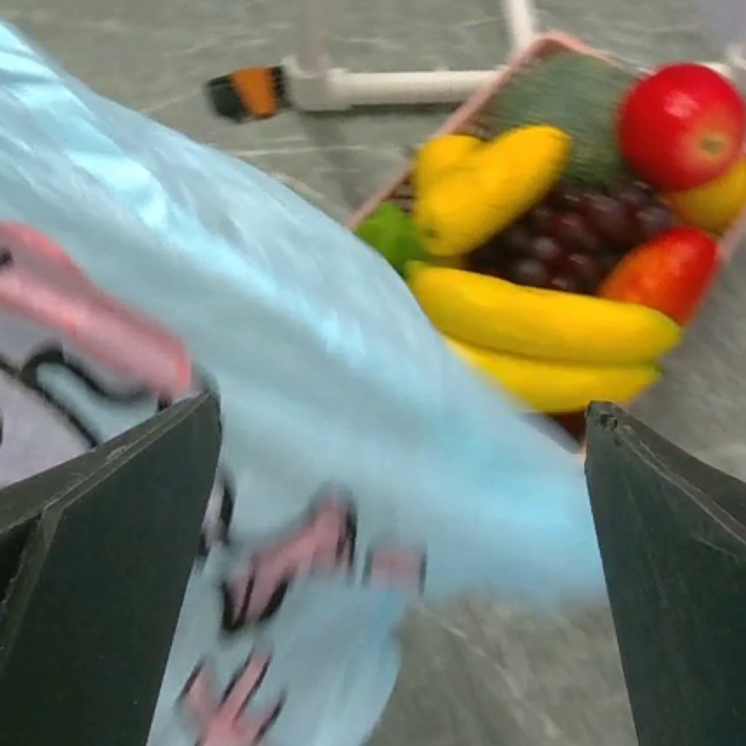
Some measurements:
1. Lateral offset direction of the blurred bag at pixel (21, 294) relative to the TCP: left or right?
left
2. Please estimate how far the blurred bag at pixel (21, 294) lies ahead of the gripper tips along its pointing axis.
Close to 0.040m.
